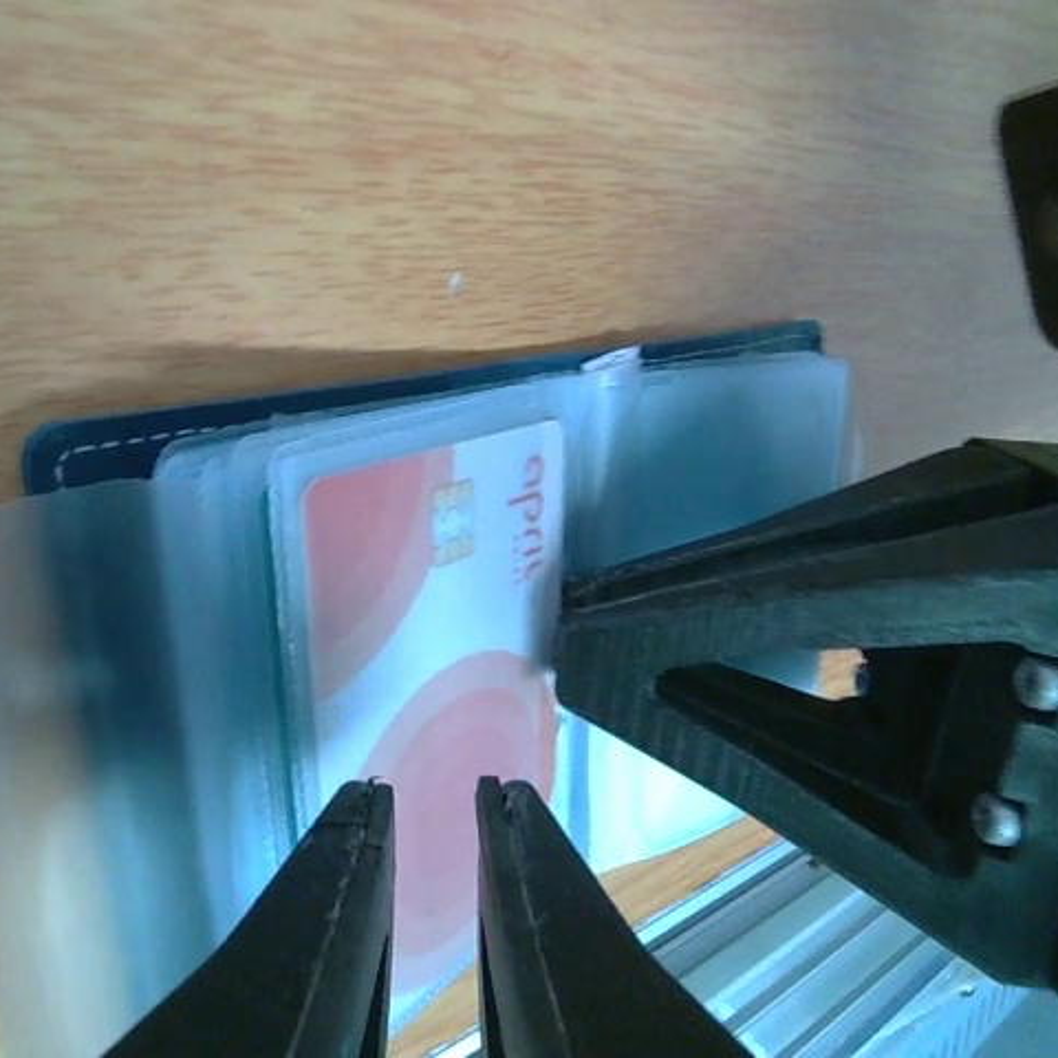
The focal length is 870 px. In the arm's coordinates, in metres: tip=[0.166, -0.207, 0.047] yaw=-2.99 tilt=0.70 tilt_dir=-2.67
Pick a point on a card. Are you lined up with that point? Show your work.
Card: pixel (430, 585)
Spot straight below the gripper: (323, 741)
Error right in the picture ≈ 0.018 m
Error up in the picture ≈ 0.018 m
Picture right, in the arm's axes = (cos(yaw), sin(yaw)) = (cos(-2.99), sin(-2.99)) = (-0.989, -0.151)
Picture up, in the arm's axes = (-sin(yaw), cos(yaw)) = (0.151, -0.989)
Move = error right × picture right + error up × picture up = 0.018 × (-0.989, -0.151) + 0.018 × (0.151, -0.989) = (-0.015, -0.021) m
New position = tip + move = (0.166, -0.207) + (-0.015, -0.021) = (0.151, -0.228) m
Length of the move = √((-0.015)² + (-0.021)²) = 0.026 m
Lined up (within 0.02 m)? 0.026 ≥ 0.02, so no
